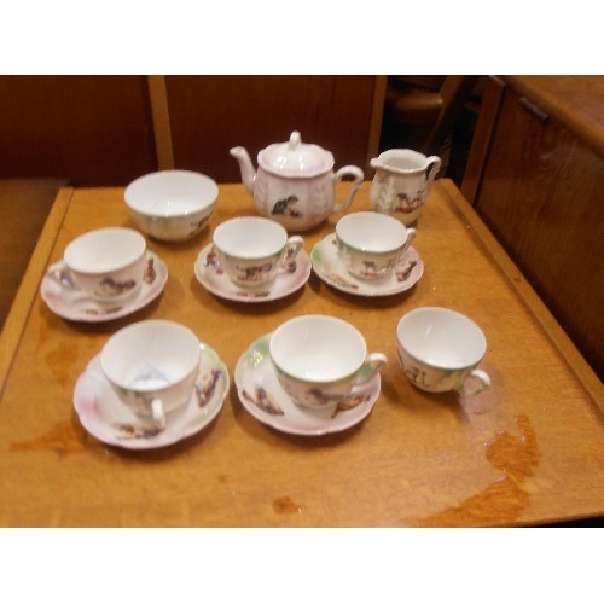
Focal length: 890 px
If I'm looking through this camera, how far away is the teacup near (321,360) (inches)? It's roughly 28.1 in from the lens.
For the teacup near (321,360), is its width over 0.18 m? No.
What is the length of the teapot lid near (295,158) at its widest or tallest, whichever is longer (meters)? Around 0.070 m long.
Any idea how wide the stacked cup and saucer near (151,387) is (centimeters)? 11.7 cm
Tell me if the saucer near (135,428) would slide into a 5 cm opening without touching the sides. No.
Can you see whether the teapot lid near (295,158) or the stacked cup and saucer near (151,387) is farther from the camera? the teapot lid
